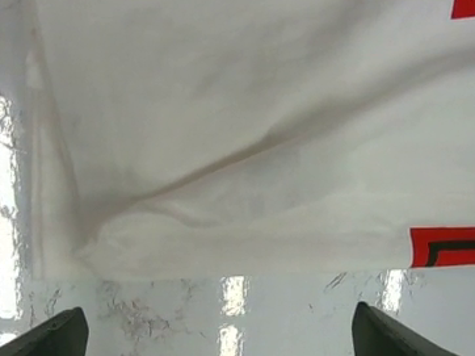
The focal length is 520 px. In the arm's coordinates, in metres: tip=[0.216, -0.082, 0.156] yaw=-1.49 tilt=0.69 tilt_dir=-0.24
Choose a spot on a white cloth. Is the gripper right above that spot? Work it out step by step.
White cloth: at (239, 116)
Spot straight below the gripper: (153, 230)
Offset right in the picture ≈ 0.048 m
Offset up in the picture ≈ 0.062 m
Picture right, in the arm's axes = (cos(yaw), sin(yaw)) = (cos(-1.49), sin(-1.49)) = (0.081, -0.997)
Picture up, in the arm's axes = (-sin(yaw), cos(yaw)) = (0.997, 0.081)
Move = offset right × picture right + offset up × picture up = 0.048 × (0.081, -0.997) + 0.062 × (0.997, 0.081) = (0.066, -0.043) m
New position = tip + move = (0.216, -0.082) + (0.066, -0.043) = (0.282, -0.125) m
Length of the move = √(0.066² + (-0.043)²) = 0.079 m
Lined up (within 0.02 m)? 0.079 ≥ 0.02, so no
